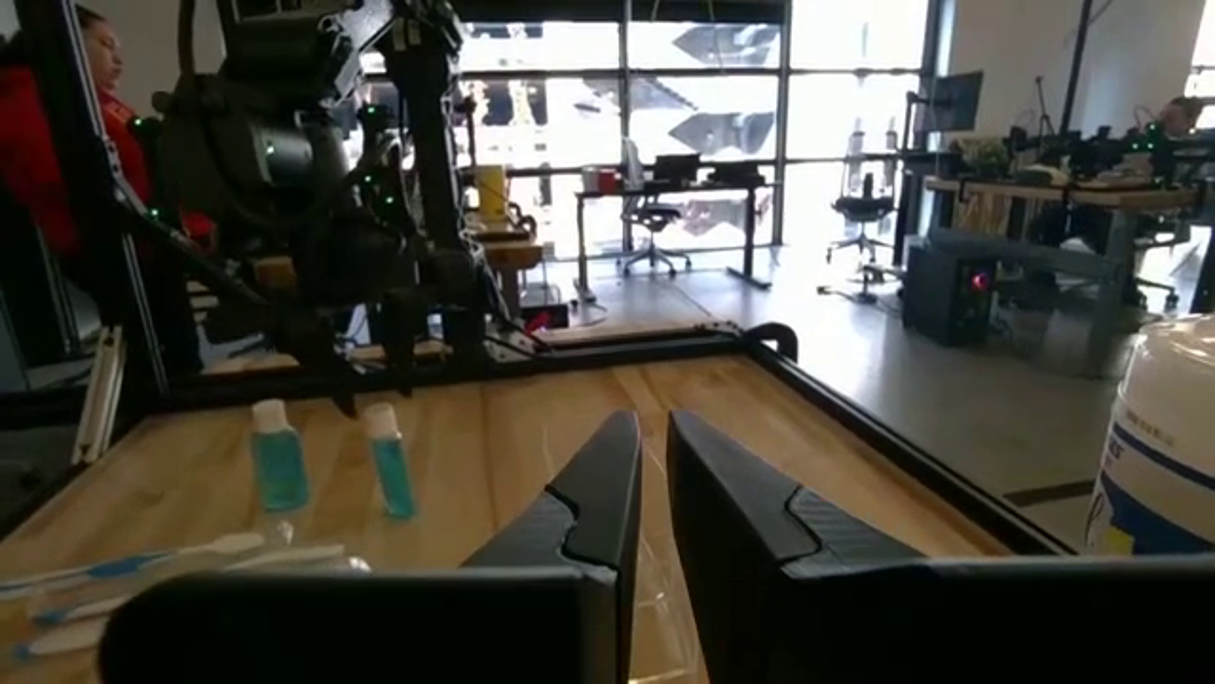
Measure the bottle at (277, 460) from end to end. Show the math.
True span ≈ 9.2 cm
Edges: (267, 402), (287, 510)
Apparent span = √((287 - 267)² + (510 - 402)²) = 110 px
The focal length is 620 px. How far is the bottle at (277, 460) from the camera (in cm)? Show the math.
Depth = focal length × true span / apparent span = 620 × 9.2 / 110 = 51.9 cm
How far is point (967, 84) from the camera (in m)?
3.501
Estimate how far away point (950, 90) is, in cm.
356.7
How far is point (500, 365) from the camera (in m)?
0.770
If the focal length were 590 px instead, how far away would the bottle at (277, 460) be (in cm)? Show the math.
Depth = focal length × true span / apparent span = 590 × 9.2 / 110 = 49.3 cm
